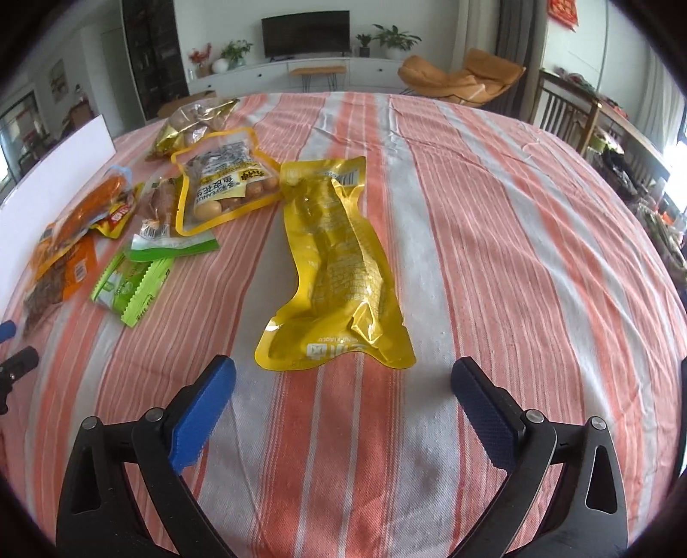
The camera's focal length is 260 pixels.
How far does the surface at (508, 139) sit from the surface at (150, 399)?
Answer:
18.7 in.
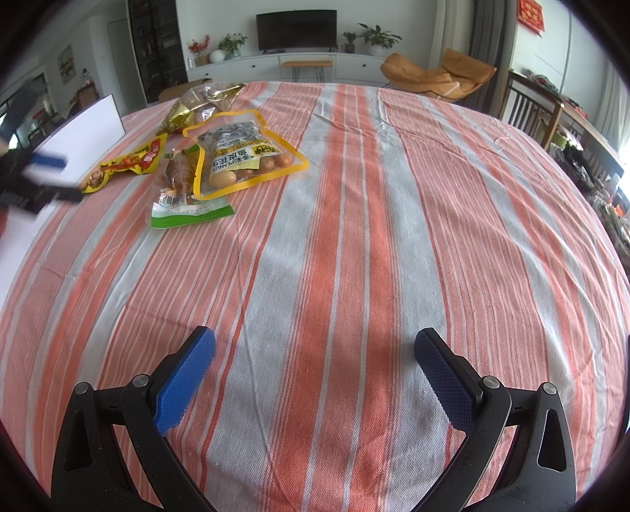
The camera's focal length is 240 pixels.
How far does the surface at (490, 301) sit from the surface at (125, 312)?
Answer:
8.9 in.
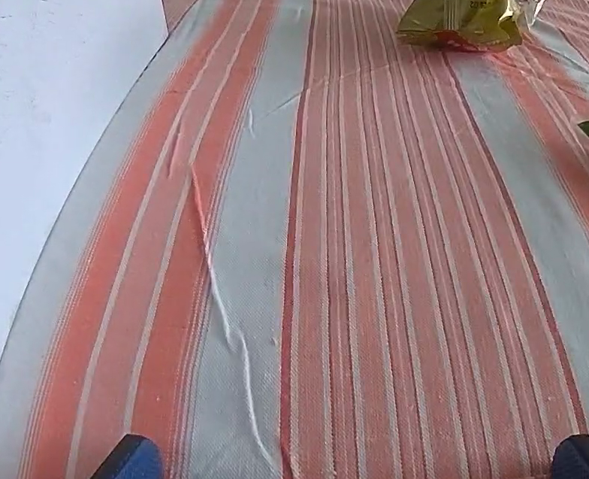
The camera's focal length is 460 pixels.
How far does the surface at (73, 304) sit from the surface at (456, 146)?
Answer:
6.7 in.
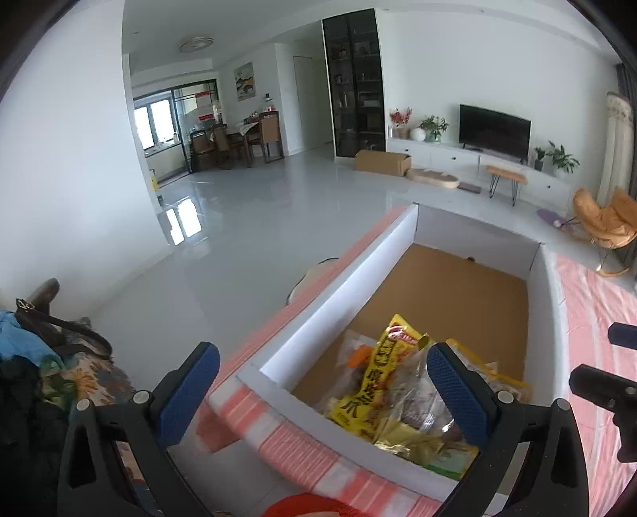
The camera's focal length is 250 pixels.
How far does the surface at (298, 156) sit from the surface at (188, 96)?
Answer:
104.4 in.
